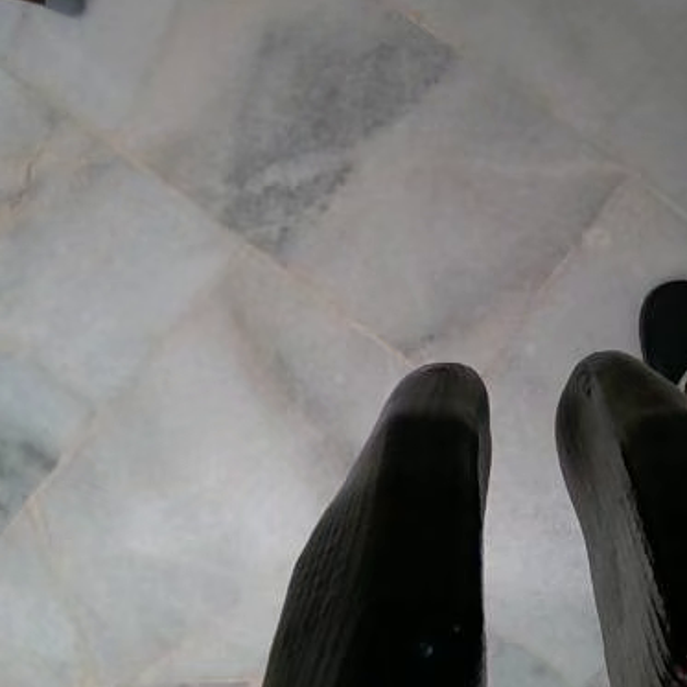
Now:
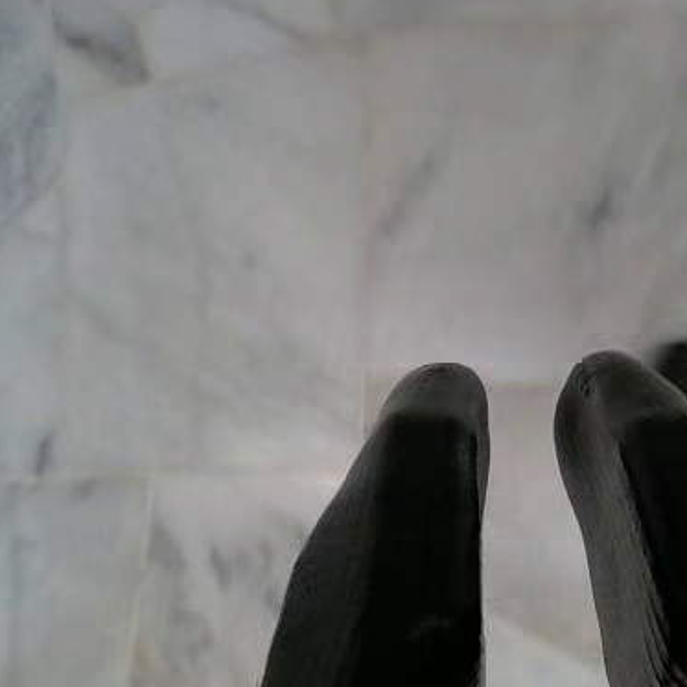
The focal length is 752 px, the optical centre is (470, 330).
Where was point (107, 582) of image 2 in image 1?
out of view
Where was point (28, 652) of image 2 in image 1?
out of view
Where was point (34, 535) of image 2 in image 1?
out of view
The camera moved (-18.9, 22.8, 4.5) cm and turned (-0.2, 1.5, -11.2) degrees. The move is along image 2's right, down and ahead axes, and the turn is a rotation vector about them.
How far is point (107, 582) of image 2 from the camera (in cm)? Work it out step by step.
In image 1: out of view, so can't triangulate
Depth ≈ 75.7 cm
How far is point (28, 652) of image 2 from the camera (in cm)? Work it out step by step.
In image 1: out of view, so can't triangulate
Depth ≈ 79.4 cm
